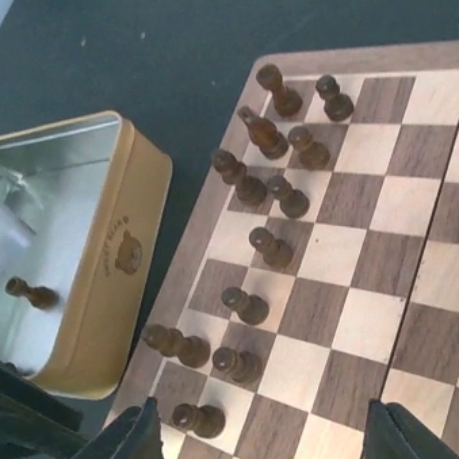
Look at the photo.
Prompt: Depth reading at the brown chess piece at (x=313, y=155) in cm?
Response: 28.3 centimetres.

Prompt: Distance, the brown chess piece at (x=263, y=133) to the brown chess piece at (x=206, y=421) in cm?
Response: 15.3 centimetres.

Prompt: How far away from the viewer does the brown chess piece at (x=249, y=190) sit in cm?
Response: 29.1 centimetres.

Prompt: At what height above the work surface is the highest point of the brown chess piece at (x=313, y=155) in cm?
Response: 5.1 centimetres.

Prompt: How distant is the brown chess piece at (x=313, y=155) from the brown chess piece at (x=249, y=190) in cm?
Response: 3.9 centimetres.

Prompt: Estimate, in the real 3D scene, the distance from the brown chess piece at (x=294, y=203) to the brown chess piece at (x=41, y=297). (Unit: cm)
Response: 21.0 centimetres.

